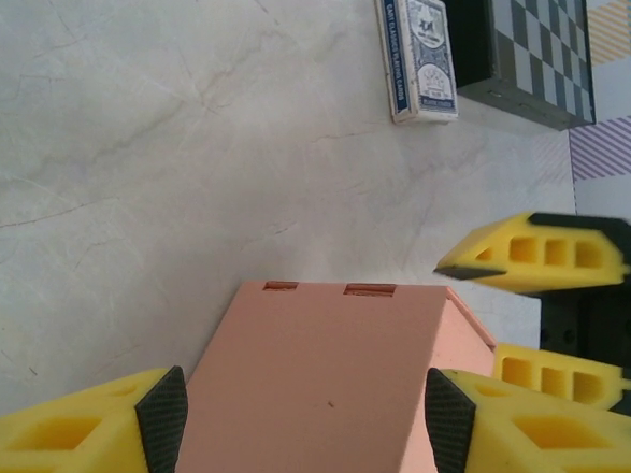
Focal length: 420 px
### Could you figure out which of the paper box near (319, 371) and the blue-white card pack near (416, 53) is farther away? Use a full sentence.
Of the paper box near (319, 371) and the blue-white card pack near (416, 53), the one with the larger depth is the blue-white card pack.

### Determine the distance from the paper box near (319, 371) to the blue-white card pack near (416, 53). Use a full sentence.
As the crow flies, the paper box near (319, 371) to the blue-white card pack near (416, 53) is 234 millimetres.

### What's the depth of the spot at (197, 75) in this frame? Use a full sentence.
Looking through the camera, the spot at (197, 75) is about 184 millimetres away.

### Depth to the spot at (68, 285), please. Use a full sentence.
The camera is separated from the spot at (68, 285) by 143 millimetres.

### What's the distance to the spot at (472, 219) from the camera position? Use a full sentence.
Looking through the camera, the spot at (472, 219) is about 379 millimetres away.

